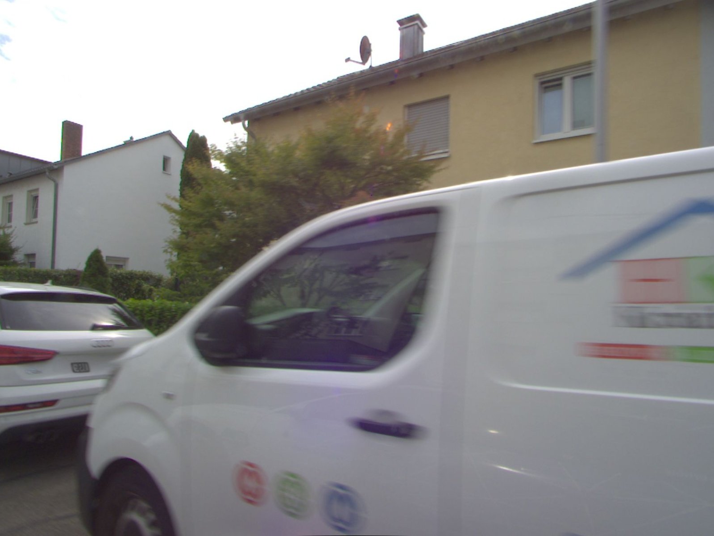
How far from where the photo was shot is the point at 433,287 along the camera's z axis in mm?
1406

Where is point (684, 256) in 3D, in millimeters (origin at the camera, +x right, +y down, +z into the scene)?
(933, -30, 1261)

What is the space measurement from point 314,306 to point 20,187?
23.3 metres

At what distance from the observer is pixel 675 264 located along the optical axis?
4.15 feet

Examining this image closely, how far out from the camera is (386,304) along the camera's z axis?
10.7ft

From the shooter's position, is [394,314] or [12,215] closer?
[394,314]

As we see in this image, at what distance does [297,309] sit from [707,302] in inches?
55.0

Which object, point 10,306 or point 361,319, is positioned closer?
point 361,319

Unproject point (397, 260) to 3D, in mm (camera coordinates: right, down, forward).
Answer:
(142, -25, 1557)

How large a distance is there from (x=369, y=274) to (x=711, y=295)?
984 millimetres

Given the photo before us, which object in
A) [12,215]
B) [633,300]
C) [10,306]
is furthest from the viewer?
[12,215]

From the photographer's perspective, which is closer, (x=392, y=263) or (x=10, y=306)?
(x=392, y=263)

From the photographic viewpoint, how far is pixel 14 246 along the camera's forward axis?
1674 centimetres

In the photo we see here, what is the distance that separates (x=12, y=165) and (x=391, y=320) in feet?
94.9

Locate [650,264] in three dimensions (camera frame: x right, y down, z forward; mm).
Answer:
(864, -10, 1304)

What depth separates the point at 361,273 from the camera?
165cm

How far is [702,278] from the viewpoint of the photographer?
1221 mm

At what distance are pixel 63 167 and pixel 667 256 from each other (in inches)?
820

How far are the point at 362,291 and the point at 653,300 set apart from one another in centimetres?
90

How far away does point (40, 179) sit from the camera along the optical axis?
727 inches

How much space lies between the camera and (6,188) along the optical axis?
791 inches

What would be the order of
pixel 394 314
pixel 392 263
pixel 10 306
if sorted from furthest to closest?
pixel 10 306 → pixel 394 314 → pixel 392 263

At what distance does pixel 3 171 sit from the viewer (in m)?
23.7
